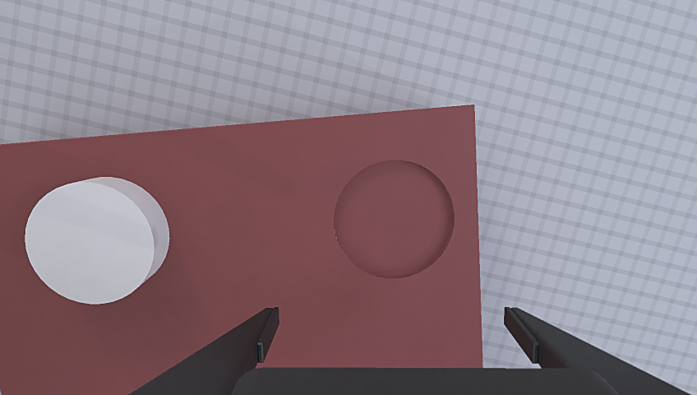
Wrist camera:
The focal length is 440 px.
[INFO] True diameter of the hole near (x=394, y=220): 5.2cm
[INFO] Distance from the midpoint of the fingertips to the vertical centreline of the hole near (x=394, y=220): 2.5cm
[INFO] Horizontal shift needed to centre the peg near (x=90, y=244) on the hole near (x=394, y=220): 11.9cm
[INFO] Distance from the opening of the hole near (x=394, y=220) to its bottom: 0.3cm
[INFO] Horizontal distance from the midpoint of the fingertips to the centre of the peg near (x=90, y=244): 11.4cm
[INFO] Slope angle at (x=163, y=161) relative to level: 0 degrees
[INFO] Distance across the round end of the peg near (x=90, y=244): 4.8cm
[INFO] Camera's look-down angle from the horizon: 80 degrees
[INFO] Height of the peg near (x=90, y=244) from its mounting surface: 1.6cm
